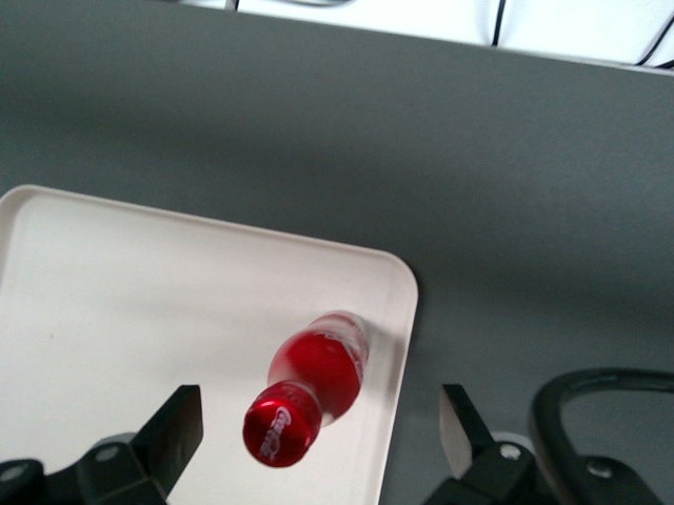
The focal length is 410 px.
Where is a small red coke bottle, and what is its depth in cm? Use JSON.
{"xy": [314, 378], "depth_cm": 20.1}
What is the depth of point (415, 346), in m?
0.328
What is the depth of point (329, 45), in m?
0.342
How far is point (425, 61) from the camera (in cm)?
33.4
